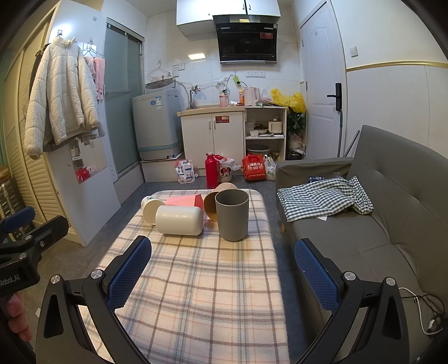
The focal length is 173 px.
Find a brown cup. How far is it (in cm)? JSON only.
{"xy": [210, 203], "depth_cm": 45.0}
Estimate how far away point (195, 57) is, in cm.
177.0
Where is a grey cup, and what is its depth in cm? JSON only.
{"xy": [232, 214], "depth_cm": 34.1}
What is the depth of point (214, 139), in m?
1.88
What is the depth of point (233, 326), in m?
0.20
